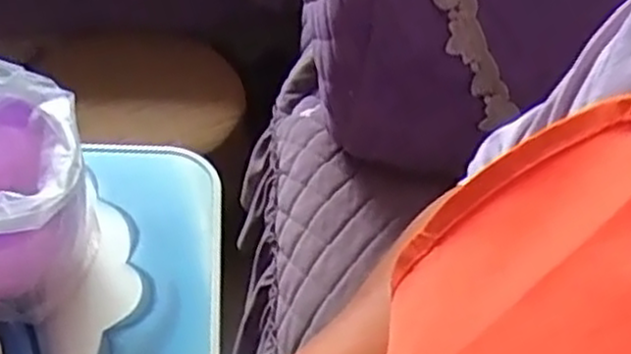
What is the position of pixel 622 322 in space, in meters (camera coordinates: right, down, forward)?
(0.075, 0.036, 0.190)

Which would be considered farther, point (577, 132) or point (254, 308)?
point (254, 308)

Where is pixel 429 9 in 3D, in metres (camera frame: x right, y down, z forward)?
(0.077, -0.113, 0.533)

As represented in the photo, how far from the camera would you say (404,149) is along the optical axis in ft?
1.977

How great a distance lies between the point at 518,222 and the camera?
234mm

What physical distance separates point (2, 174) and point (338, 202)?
0.897 feet

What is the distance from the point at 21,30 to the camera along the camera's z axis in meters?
1.049

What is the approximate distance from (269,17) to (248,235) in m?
0.325

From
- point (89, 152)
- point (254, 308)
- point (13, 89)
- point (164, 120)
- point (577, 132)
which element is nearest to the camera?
point (577, 132)

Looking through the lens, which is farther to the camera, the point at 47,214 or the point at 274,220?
the point at 274,220

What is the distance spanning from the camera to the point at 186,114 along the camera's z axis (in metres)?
0.940

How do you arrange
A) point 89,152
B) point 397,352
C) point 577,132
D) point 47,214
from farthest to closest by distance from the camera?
point 89,152 → point 47,214 → point 397,352 → point 577,132

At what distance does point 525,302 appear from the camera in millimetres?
213

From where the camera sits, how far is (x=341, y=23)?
1.820 ft

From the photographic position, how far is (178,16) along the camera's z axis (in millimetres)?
987

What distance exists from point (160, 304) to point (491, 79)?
0.278 m

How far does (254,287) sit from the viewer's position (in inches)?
27.41

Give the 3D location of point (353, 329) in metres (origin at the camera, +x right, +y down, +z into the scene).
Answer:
(0.016, 0.066, 0.328)

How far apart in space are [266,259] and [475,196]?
449mm

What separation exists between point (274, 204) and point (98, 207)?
215 mm

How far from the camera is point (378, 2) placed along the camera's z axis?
1.730 ft

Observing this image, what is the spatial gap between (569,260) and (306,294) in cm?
43.0

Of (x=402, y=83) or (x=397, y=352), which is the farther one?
(x=402, y=83)
